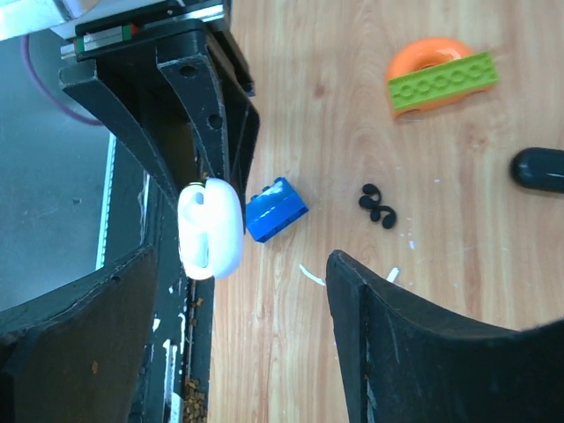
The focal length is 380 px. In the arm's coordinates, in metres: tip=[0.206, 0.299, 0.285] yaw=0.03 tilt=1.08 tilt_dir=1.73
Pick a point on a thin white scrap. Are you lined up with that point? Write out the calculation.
Thin white scrap: pixel (315, 279)
Where the gripper would land if lowered straight down: (311, 271)
Offset right in the picture ≈ 0.004 m
Offset up in the picture ≈ -0.008 m
Picture right, in the arm's axes = (cos(yaw), sin(yaw)) = (cos(0.03), sin(0.03)) = (1.000, 0.030)
Picture up, in the arm's axes = (-sin(yaw), cos(yaw)) = (-0.030, 1.000)
Move = offset right × picture right + offset up × picture up = 0.004 × (1.000, 0.030) + (-0.008) × (-0.030, 1.000) = (0.004, -0.008) m
Goal = tip + move = (0.206, 0.299) + (0.004, -0.008) = (0.210, 0.291) m
Length of the move = √(0.004² + (-0.008)²) = 0.009 m
Lined up (within 0.02 m)? 0.009 < 0.02, so yes
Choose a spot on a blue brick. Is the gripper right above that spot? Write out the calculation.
Blue brick: pixel (277, 207)
Where the gripper would land if lowered straight down: (311, 271)
Offset right in the picture ≈ -0.031 m
Offset up in the picture ≈ 0.065 m
Picture right, in the arm's axes = (cos(yaw), sin(yaw)) = (cos(0.03), sin(0.03)) = (1.000, 0.030)
Picture up, in the arm's axes = (-sin(yaw), cos(yaw)) = (-0.030, 1.000)
Move = offset right × picture right + offset up × picture up = -0.031 × (1.000, 0.030) + 0.065 × (-0.030, 1.000) = (-0.033, 0.064) m
Goal = tip + move = (0.206, 0.299) + (-0.033, 0.064) = (0.173, 0.363) m
Length of the move = √((-0.033)² + 0.064²) = 0.072 m
Lined up (within 0.02 m)? 0.072 ≥ 0.02, so no
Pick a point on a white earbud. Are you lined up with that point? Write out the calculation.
White earbud: pixel (209, 209)
Where the gripper would land if lowered straight down: (311, 271)
Offset right in the picture ≈ -0.028 m
Offset up in the picture ≈ 0.026 m
Picture right, in the arm's axes = (cos(yaw), sin(yaw)) = (cos(0.03), sin(0.03)) = (1.000, 0.030)
Picture up, in the arm's axes = (-sin(yaw), cos(yaw)) = (-0.030, 1.000)
Move = offset right × picture right + offset up × picture up = -0.028 × (1.000, 0.030) + 0.026 × (-0.030, 1.000) = (-0.029, 0.025) m
Goal = tip + move = (0.206, 0.299) + (-0.029, 0.025) = (0.177, 0.324) m
Length of the move = √((-0.029)² + 0.025²) = 0.038 m
Lined up (within 0.02 m)? 0.038 ≥ 0.02, so no
